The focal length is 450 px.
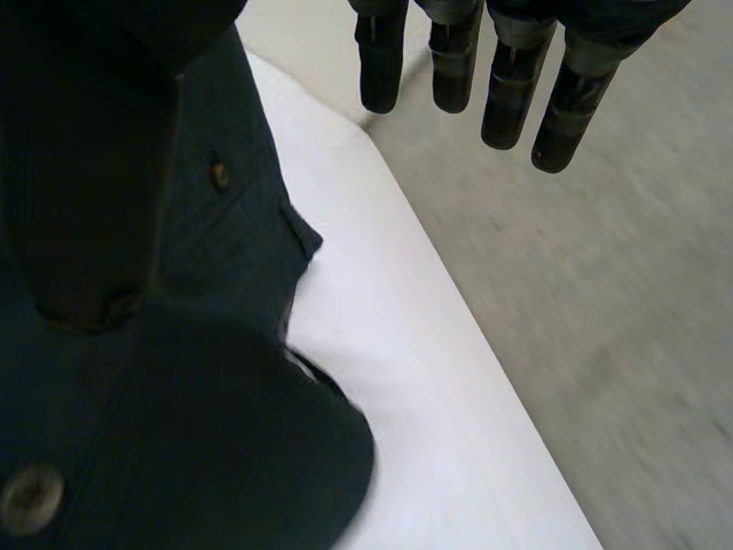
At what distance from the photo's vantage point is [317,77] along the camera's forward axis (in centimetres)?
77.0

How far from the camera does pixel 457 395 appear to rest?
0.468 meters

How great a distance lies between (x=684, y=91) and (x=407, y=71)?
0.449 metres

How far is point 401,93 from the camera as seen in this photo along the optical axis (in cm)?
84.9

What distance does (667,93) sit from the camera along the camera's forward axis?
0.534m

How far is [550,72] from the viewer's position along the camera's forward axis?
2.112 ft

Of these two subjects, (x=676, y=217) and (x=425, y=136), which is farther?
(x=425, y=136)

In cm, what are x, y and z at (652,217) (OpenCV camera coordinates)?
(33.7, -6.3, 52.0)

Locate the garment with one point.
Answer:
(173,434)

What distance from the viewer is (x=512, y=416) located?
0.530 meters

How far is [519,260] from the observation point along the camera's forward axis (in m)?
0.622

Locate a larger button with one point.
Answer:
(29,501)

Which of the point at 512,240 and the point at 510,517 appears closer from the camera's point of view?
the point at 510,517

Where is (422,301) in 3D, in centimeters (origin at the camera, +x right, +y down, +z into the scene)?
(7.3, 3.7, 55.6)

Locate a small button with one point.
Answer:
(218, 174)

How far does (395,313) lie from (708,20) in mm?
499

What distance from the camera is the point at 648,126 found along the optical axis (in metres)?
0.541

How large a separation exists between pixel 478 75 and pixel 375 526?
68.0cm

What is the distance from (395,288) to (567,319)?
224 millimetres

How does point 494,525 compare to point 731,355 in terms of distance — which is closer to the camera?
point 494,525
